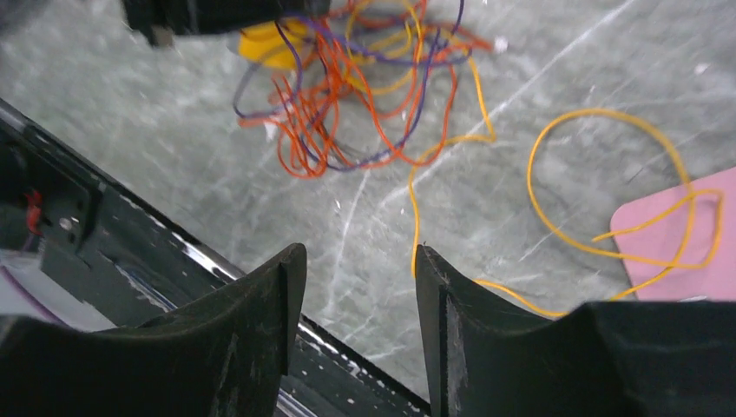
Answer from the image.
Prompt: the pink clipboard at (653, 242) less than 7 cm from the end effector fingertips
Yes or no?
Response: no

